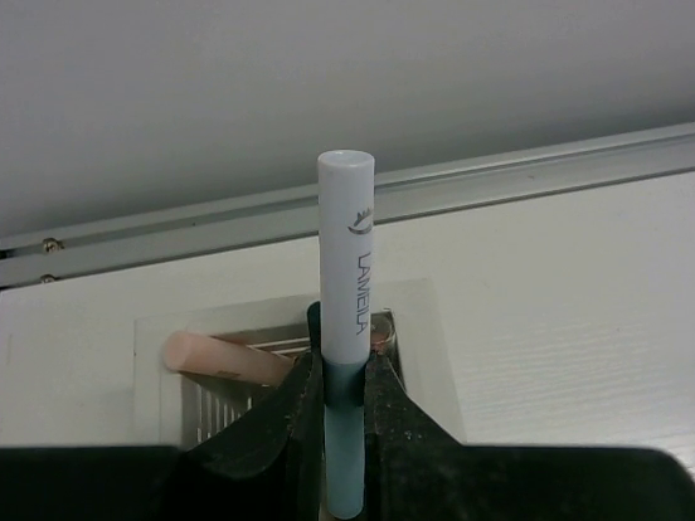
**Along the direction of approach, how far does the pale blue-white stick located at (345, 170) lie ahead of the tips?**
0.9 cm

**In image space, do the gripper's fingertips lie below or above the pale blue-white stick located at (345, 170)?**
below

